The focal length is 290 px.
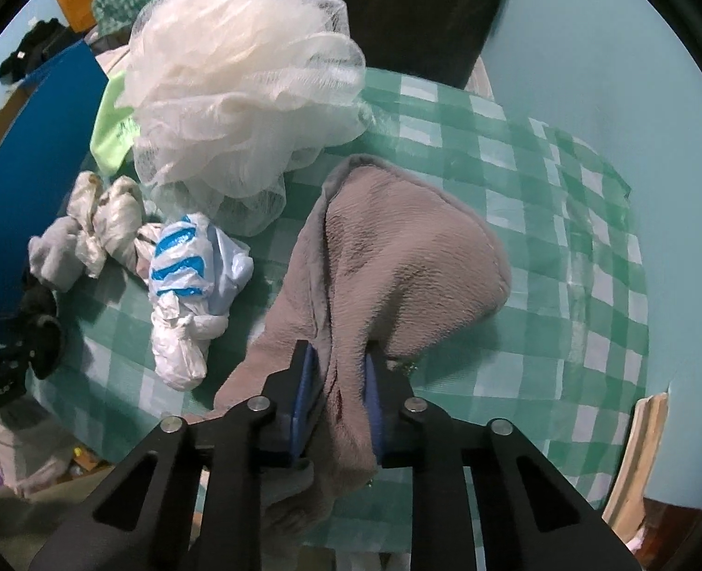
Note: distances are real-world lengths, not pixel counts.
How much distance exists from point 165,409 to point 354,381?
0.130 m

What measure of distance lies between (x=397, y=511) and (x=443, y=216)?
0.171m

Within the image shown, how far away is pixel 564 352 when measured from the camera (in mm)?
165

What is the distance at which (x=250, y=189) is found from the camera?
12.9cm

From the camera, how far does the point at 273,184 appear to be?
0.135 m

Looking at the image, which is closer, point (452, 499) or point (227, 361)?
point (452, 499)

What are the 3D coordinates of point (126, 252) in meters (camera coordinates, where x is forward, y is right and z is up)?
(0.135, -0.135, 0.020)

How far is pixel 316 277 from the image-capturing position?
0.122m

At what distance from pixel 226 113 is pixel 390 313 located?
0.355 ft

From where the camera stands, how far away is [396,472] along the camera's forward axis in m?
0.144

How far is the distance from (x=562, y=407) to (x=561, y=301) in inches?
3.11

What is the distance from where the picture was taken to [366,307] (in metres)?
0.111

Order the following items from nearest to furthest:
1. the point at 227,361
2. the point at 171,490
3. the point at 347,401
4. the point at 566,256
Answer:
the point at 171,490
the point at 347,401
the point at 227,361
the point at 566,256

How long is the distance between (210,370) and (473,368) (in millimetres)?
159

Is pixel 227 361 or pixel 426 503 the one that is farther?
pixel 227 361

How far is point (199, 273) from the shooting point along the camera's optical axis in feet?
0.411

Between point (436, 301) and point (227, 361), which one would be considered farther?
point (227, 361)

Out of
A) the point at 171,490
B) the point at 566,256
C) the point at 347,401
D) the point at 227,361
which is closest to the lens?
the point at 171,490

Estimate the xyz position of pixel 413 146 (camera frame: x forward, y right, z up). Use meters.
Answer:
(0.197, 0.049, 0.106)

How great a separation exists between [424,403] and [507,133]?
249 millimetres

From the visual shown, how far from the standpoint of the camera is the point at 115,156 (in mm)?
160

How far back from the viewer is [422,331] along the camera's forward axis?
0.379 feet

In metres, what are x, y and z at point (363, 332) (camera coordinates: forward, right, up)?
(0.110, 0.005, -0.018)
